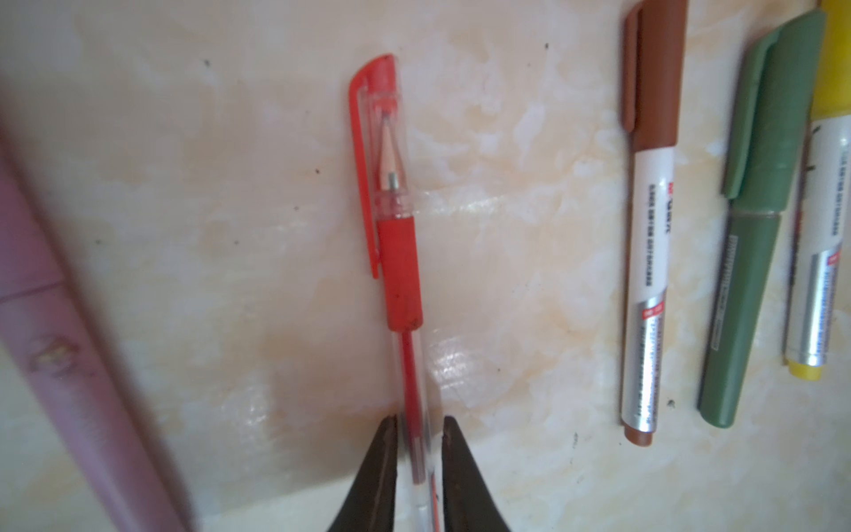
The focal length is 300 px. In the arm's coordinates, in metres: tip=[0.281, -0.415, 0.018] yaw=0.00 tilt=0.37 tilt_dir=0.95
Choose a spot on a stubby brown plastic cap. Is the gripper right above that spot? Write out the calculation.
Stubby brown plastic cap: at (654, 28)
Where the gripper would land: (415, 430)
Error right in the picture ≈ 0.068 m
Error up in the picture ≈ 0.112 m
Picture right, in the arm's axes = (cos(yaw), sin(yaw)) = (cos(0.00), sin(0.00)) = (1.000, 0.000)
Picture up, in the arm's axes = (-sin(yaw), cos(yaw)) = (0.000, 1.000)
Move = error right × picture right + error up × picture up = 0.068 × (1.000, 0.000) + 0.112 × (0.000, 1.000) = (0.068, 0.112) m
Target = tip + move = (0.281, -0.415) + (0.068, 0.112) = (0.349, -0.303) m
Distance to move = √(0.068² + 0.112²) = 0.131 m
Lined up (within 0.02 m)? 0.131 ≥ 0.02, so no
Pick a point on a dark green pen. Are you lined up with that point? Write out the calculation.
Dark green pen: at (737, 314)
Where the gripper would land: (415, 430)
Error right in the picture ≈ 0.123 m
Error up in the picture ≈ 0.027 m
Picture right, in the arm's axes = (cos(yaw), sin(yaw)) = (cos(0.00), sin(0.00)) = (1.000, 0.000)
Picture up, in the arm's axes = (-sin(yaw), cos(yaw)) = (0.000, 1.000)
Move = error right × picture right + error up × picture up = 0.123 × (1.000, 0.000) + 0.027 × (0.000, 1.000) = (0.123, 0.027) m
Target = tip + move = (0.281, -0.415) + (0.123, 0.027) = (0.404, -0.388) m
Distance to move = √(0.123² + 0.027²) = 0.126 m
Lined up (within 0.02 m)? 0.126 ≥ 0.02, so no
